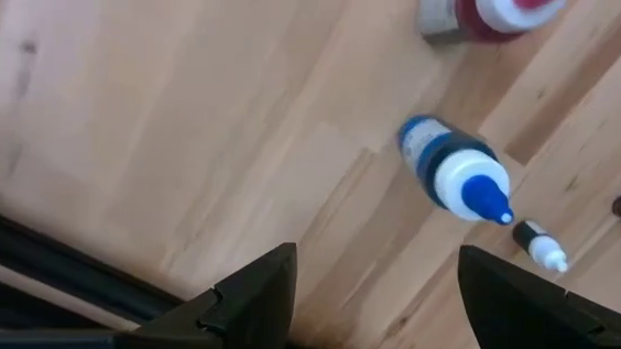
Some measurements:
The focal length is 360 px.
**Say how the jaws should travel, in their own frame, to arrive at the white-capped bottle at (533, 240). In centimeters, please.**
You'd move 10.9 cm to the right, 4.9 cm down and 11.6 cm forward.

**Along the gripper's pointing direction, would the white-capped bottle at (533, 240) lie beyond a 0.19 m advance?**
no

